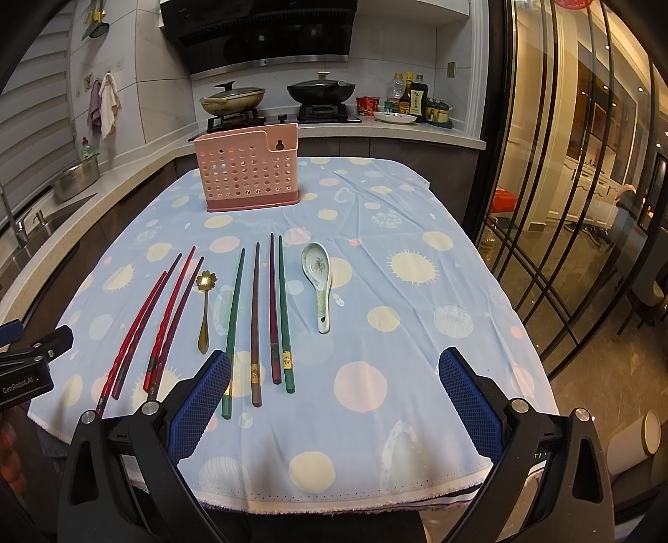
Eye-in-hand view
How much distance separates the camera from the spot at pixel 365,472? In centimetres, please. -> About 15.4 centimetres
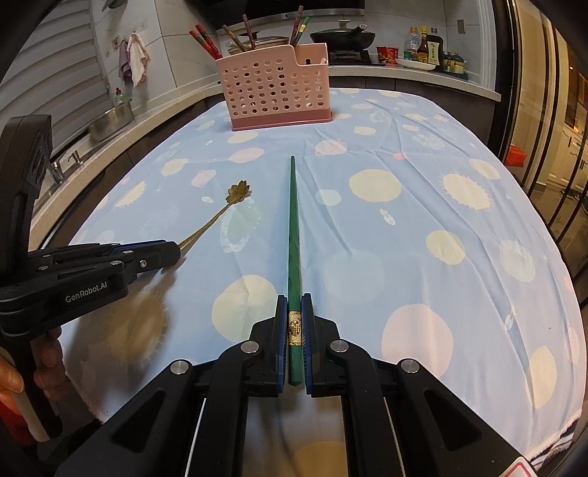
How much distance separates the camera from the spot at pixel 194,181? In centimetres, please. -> About 26.2 centimetres
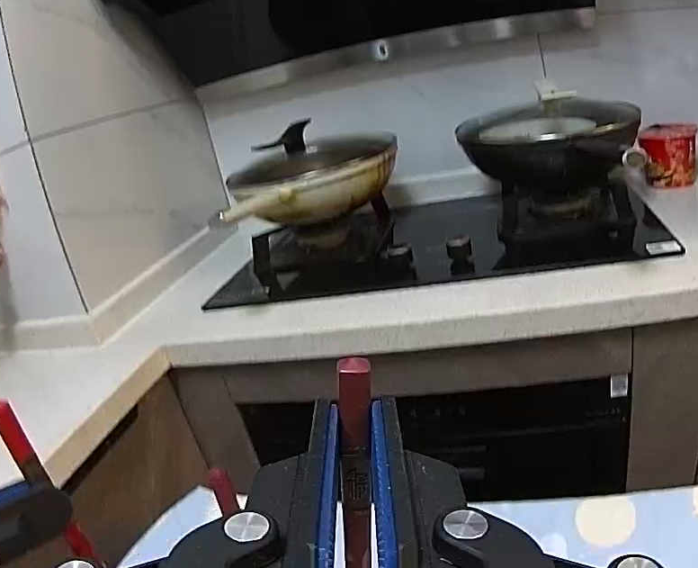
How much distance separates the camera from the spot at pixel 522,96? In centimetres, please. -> About 110.4 centimetres
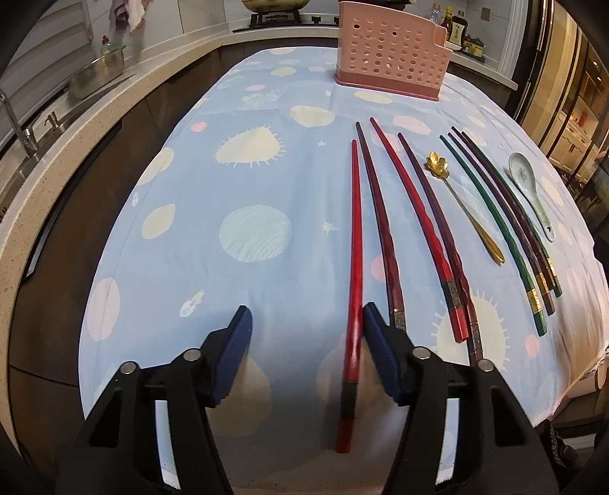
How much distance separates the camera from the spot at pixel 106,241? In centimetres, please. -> About 27.7 centimetres
